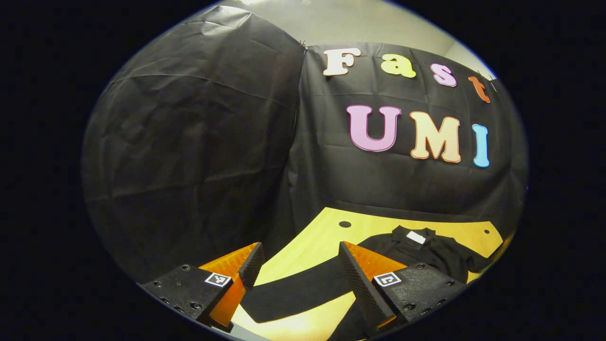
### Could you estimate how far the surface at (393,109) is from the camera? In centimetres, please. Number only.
64.2

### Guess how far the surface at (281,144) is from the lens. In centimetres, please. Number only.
79.2

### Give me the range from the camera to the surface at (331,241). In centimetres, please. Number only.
42.3

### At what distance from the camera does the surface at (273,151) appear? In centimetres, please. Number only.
73.0

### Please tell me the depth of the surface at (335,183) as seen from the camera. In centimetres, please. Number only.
86.8

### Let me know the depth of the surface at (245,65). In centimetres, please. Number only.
44.0

